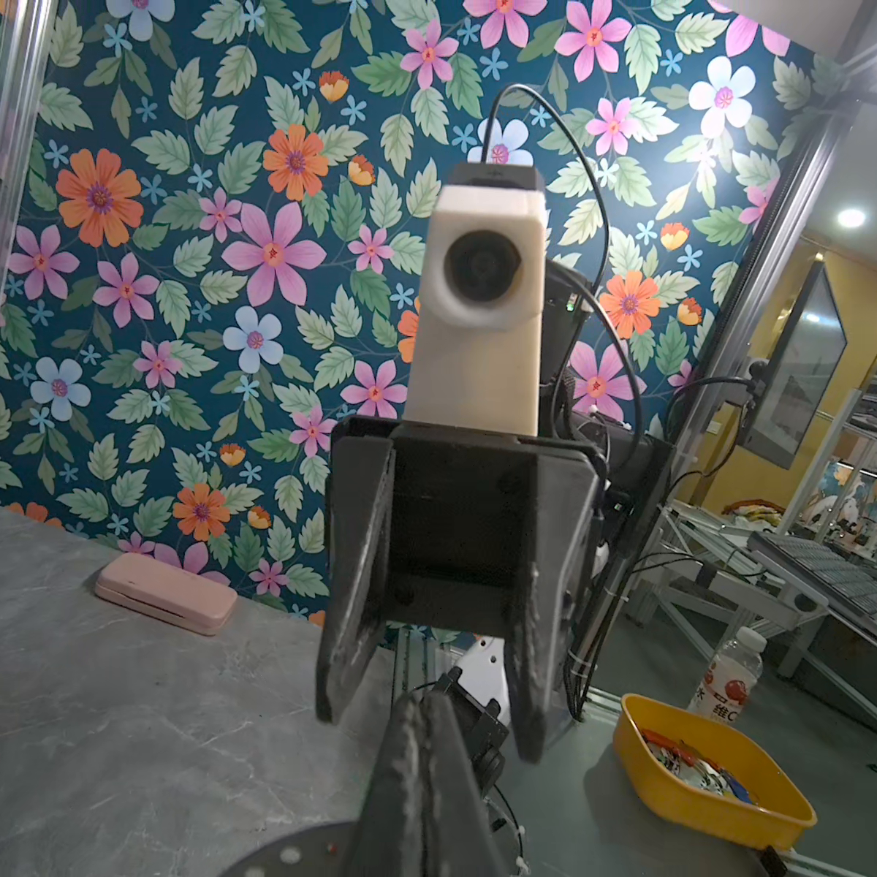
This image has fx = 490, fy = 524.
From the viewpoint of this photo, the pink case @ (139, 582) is 62.5 centimeters away.
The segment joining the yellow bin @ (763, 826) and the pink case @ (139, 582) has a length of 83.8 centimeters.
